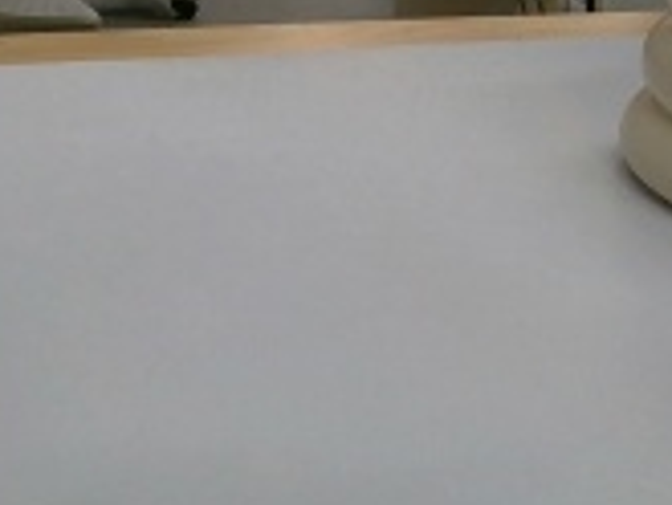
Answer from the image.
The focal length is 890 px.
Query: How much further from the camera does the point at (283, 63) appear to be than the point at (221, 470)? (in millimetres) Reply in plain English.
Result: 222 millimetres more distance.
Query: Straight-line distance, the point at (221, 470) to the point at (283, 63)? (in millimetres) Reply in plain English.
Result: ~267 millimetres
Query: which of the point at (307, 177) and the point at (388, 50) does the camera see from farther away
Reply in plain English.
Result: The point at (388, 50) is the farther one.
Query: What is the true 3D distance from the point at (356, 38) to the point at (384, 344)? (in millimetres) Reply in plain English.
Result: My estimate is 291 millimetres.
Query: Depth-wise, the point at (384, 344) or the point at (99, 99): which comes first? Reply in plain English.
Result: The point at (384, 344) is nearer the lens.
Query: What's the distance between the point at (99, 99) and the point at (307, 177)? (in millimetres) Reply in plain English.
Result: ~107 millimetres
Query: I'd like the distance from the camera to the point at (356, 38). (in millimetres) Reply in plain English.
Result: It's 514 millimetres away.
